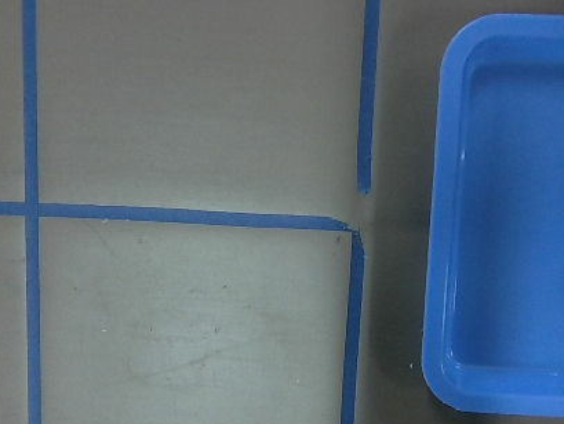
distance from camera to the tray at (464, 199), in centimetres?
45.1 centimetres
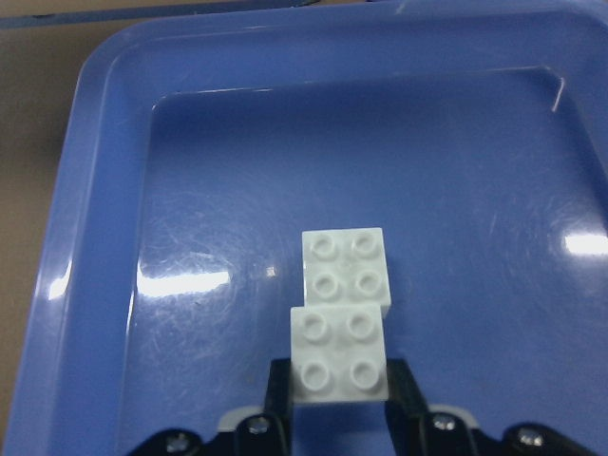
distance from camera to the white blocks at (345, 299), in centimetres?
16.2 centimetres
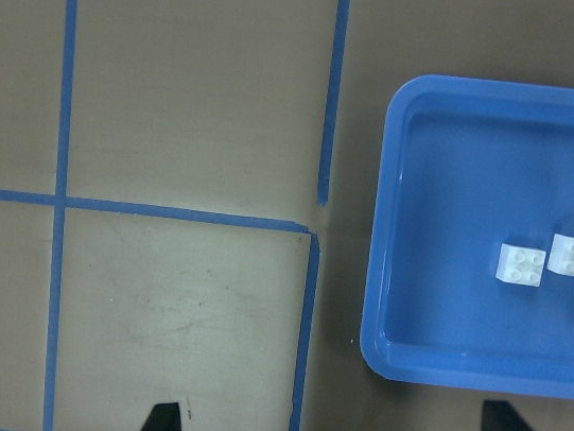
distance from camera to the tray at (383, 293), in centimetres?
45.6 centimetres
